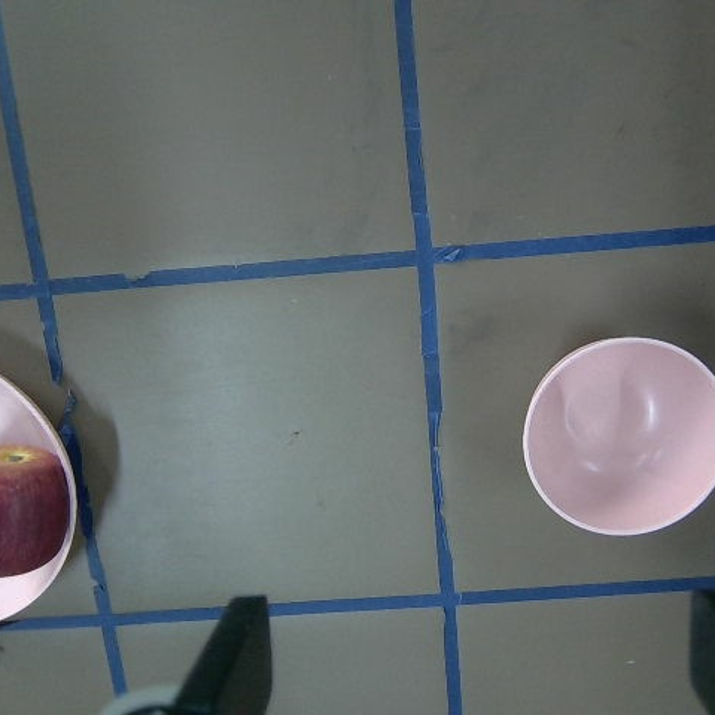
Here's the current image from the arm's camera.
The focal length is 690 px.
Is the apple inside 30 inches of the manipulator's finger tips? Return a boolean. True
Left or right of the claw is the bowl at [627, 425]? Right.
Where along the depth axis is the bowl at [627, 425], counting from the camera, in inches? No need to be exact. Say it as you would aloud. Eighteen inches.
